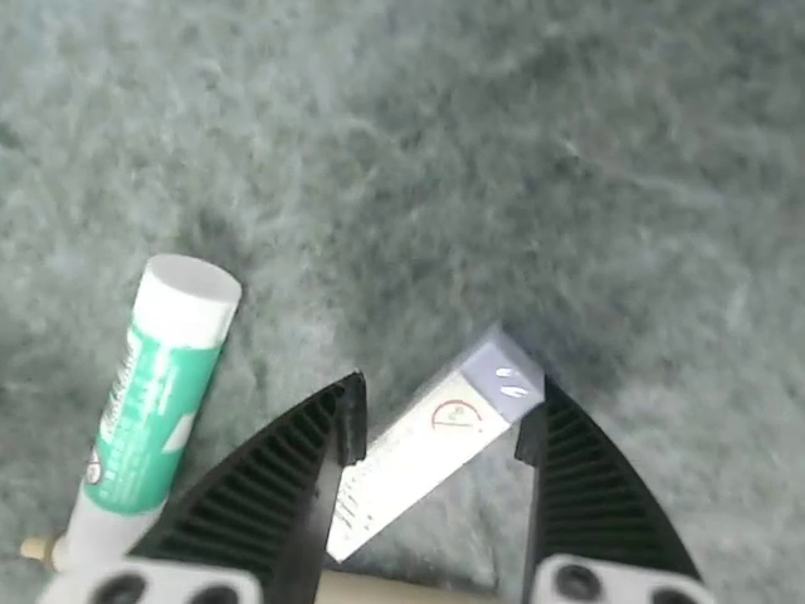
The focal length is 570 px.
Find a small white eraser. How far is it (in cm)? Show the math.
Pixel: (421, 454)
Edges: (398, 417), (447, 477)
Span in pixels = sqrt((447 - 398)**2 + (477 - 417)**2) = 77 px
Physical span ~ 1.7 cm
Depth = focal length * physical span / span in pixels = 570 * 1.7 / 77 = 12.6 cm
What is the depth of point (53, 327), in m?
0.153
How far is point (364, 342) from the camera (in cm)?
13.0
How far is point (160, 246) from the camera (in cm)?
13.6
